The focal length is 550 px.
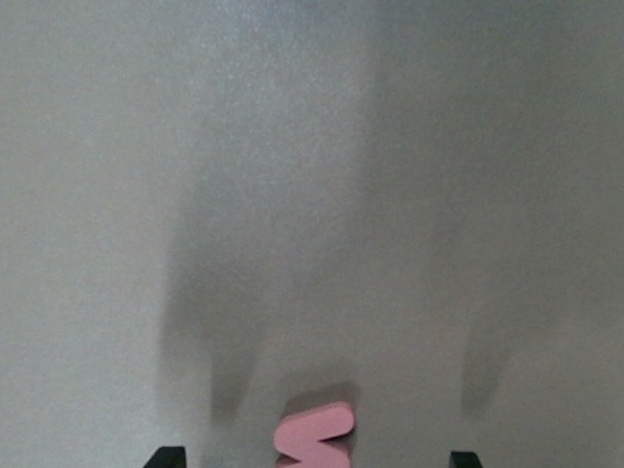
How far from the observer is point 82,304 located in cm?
17.7

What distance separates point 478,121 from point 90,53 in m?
0.123

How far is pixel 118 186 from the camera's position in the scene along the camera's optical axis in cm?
17.8

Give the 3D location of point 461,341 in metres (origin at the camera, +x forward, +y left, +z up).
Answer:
(0.170, -0.048, -0.034)

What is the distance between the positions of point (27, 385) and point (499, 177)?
0.163 metres

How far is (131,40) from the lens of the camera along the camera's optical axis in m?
0.179

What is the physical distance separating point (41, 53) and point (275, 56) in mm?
73

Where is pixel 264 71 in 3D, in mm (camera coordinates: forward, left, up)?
(176, 14, 50)

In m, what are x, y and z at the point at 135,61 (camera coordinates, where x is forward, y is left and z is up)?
(0.179, 0.054, 0.053)

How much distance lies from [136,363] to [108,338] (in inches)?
0.47

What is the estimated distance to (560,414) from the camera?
0.549 feet

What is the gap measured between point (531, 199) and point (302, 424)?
0.328ft

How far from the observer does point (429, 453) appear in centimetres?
16.9

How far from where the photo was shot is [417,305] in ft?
0.561

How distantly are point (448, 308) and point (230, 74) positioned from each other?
10.0 centimetres

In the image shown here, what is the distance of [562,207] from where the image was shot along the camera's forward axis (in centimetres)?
17.0

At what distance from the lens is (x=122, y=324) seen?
0.578 ft

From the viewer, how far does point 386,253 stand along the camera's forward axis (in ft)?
0.565
